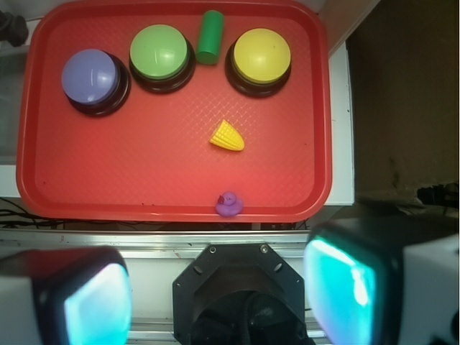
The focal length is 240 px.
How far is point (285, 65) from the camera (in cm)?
28.5
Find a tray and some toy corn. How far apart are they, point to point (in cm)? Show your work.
Tray: pixel (108, 172), depth ≈ 30.5 cm
Toy corn: pixel (228, 136), depth ≈ 28.6 cm
Gap across the image ≈ 16.0 cm
Depth gap = 30.5 - 28.6 = 1.9 cm
Total distance = √(gap across the image² + depth gap²) = √(16.0² + 1.9²) = 16.1 cm
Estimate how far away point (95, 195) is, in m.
0.303
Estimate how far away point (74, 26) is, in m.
0.320
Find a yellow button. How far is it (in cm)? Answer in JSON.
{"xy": [261, 54], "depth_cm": 28.1}
